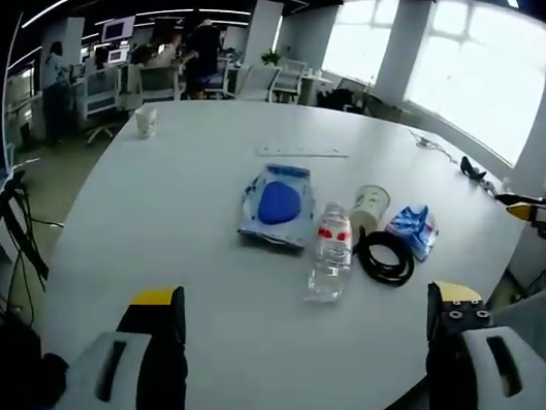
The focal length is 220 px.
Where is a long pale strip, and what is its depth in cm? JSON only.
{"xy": [302, 155], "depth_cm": 61.0}
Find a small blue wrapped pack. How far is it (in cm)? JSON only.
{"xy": [414, 230], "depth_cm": 37.7}
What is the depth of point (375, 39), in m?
2.832
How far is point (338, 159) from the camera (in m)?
0.641
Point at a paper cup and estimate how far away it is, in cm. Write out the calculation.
Position in the image: (370, 209)
Endpoints: (352, 206), (379, 220)
Span in the image = √((379 − 352)² + (220 − 206)²) = 30 px
Real span ≈ 5.4 cm
Depth = focal length × real span / span in the image = 220 × 5.4 / 30 = 39.6 cm
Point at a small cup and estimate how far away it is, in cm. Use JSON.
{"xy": [147, 123], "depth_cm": 48.9}
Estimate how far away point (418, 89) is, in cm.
232.0
